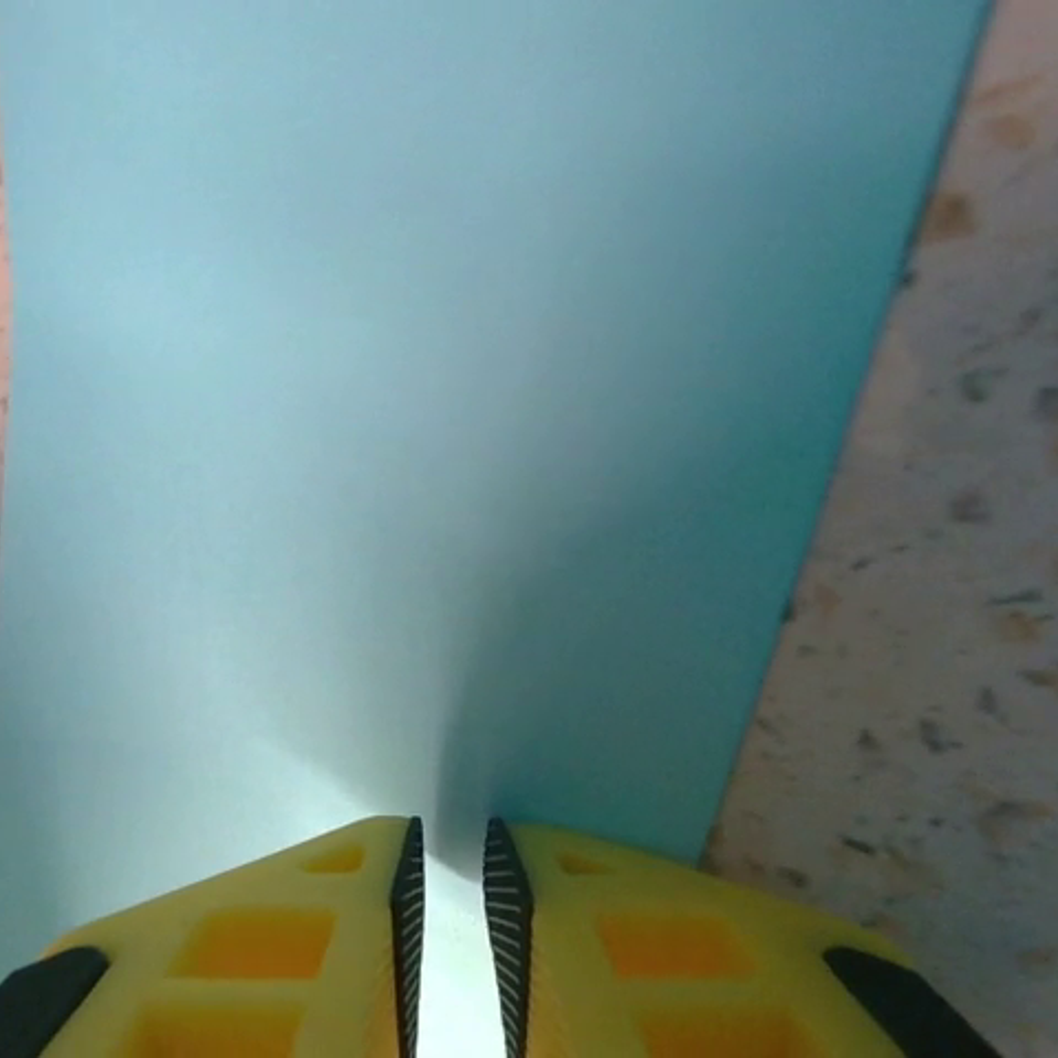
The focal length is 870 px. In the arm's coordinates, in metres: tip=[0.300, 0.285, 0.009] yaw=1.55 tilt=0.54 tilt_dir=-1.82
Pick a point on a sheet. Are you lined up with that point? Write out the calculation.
Sheet: at (446, 441)
Where the gripper would land: (471, 846)
Gap right in the image ≈ -0.002 m
Gap up in the image ≈ 0.045 m
Image right, in the arm's axes = (cos(yaw), sin(yaw)) = (cos(1.55), sin(1.55)) = (0.021, 1.000)
Image up, in the arm's axes = (-sin(yaw), cos(yaw)) = (-1.000, 0.021)
Move = gap right × image right + gap up × image up = -0.002 × (0.021, 1.000) + 0.045 × (-1.000, 0.021) = (-0.045, -0.001) m
Goal = tip + move = (0.300, 0.285) + (-0.045, -0.001) = (0.255, 0.284) m
Distance to move = √((-0.045)² + (-0.001)²) = 0.045 m
Lined up (within 0.02 m)? 0.045 ≥ 0.02, so no
